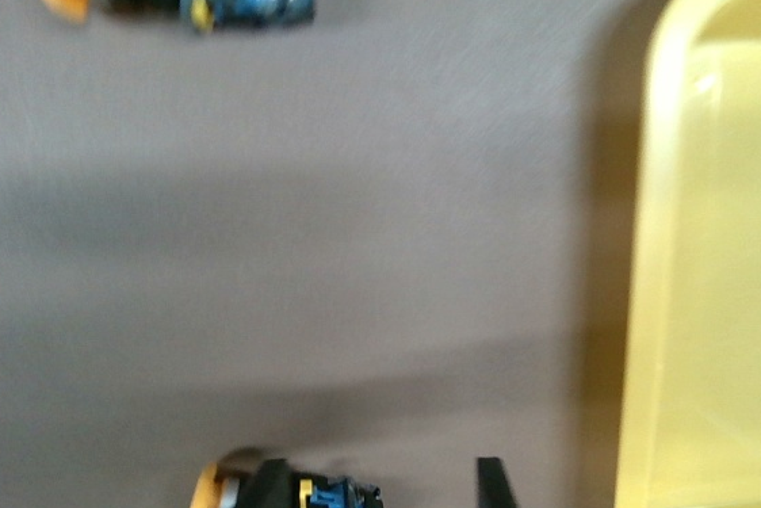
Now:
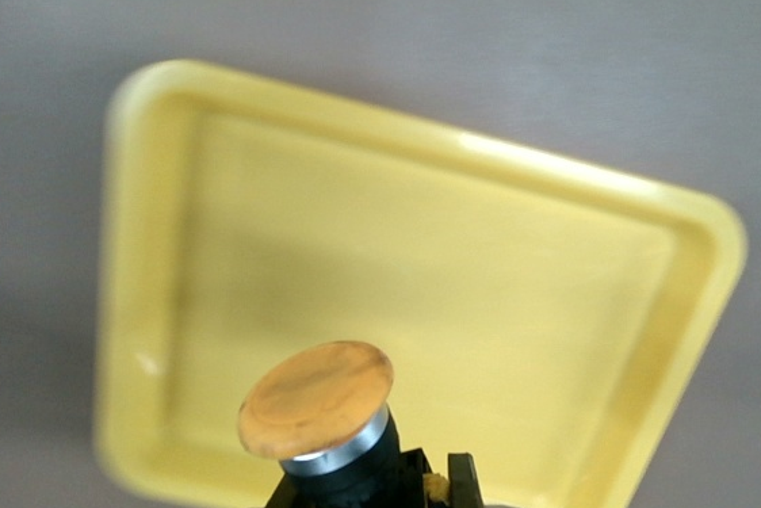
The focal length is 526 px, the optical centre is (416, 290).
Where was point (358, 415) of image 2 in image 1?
moved
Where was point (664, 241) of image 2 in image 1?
out of view
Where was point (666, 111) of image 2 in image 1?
out of view
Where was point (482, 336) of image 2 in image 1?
out of view
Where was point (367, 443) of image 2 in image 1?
moved
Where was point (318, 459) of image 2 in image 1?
moved
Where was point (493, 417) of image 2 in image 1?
out of view
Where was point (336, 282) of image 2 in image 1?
out of view
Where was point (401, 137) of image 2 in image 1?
out of view
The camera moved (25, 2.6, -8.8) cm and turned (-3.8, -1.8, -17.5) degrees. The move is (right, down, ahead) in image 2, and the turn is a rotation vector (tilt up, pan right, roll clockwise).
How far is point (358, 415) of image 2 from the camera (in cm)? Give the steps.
Match in image 1: it moved, so can't triangulate
Depth ≈ 11.3 cm
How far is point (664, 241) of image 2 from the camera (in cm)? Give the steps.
Match in image 1: out of view, so can't triangulate
Depth ≈ 30.4 cm
